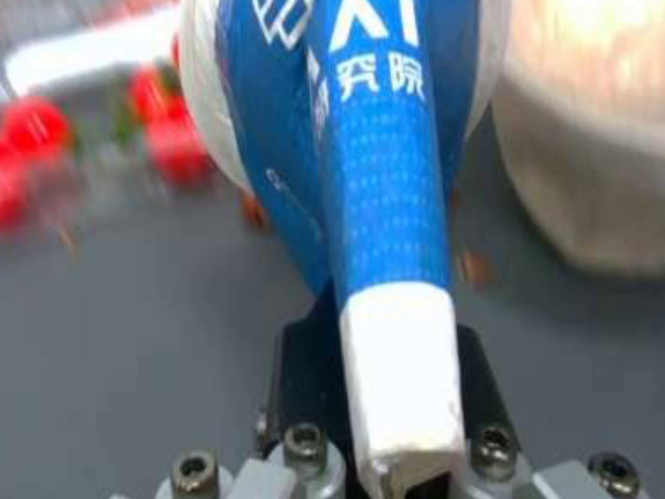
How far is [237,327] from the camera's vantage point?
0.818 feet

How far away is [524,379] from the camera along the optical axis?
211 mm

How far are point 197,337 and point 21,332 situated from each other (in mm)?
81

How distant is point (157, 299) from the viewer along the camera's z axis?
264 millimetres

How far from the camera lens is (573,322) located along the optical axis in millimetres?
233

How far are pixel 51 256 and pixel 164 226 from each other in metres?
0.057

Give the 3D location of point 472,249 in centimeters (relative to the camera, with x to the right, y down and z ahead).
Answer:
(6.4, 0.1, 26.0)

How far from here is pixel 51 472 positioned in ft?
0.653

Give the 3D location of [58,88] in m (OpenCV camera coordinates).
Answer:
(-0.178, -0.078, 0.366)

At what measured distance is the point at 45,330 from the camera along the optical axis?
250 millimetres

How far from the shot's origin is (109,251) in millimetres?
284

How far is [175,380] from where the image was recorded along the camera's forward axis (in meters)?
0.230

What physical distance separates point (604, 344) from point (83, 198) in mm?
251

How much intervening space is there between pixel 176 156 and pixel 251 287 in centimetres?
6.7

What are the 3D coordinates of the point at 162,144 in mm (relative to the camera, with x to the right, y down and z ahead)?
(-86, -39, 286)

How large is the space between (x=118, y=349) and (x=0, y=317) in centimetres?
6.3

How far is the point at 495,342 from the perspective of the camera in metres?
0.223
